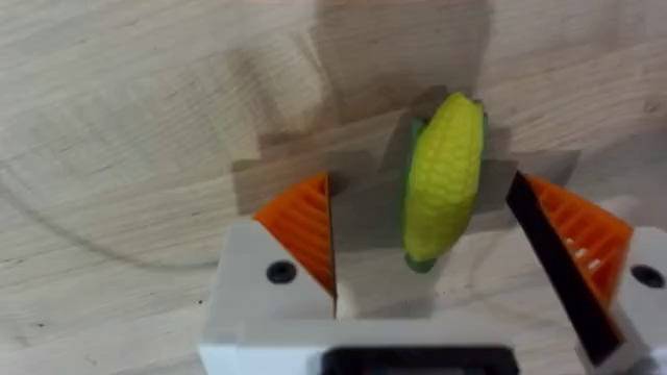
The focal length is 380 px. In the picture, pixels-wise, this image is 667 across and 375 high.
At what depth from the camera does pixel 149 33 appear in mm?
133

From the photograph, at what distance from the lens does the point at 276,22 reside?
0.135 m

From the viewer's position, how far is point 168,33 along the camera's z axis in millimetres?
133

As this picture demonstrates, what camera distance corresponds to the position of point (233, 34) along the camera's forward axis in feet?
0.444

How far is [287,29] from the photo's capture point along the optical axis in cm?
13.6

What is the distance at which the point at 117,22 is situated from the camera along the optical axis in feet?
0.427

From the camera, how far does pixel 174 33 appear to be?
0.133m
